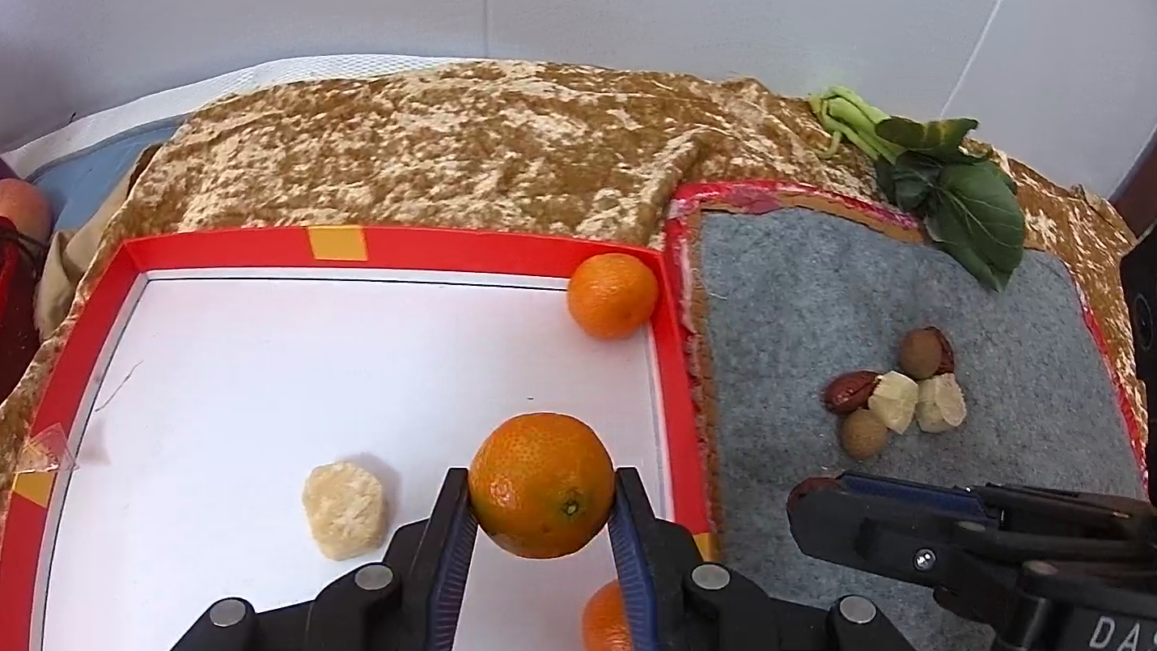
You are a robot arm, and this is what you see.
Given the tray and the orange, the farther one from the lens is the tray.
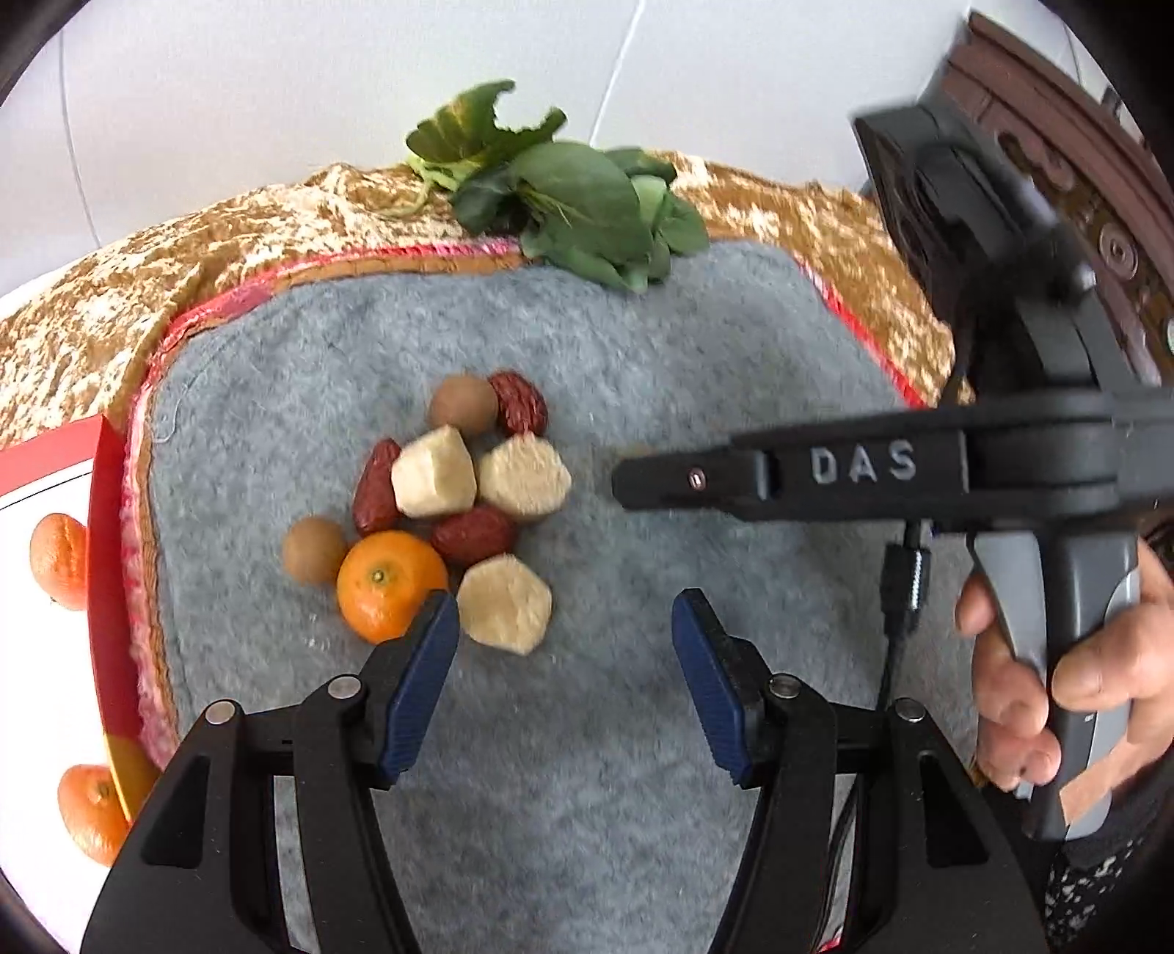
Given the beige chunk and the grey mat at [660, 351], the farther one from the lens is the grey mat.
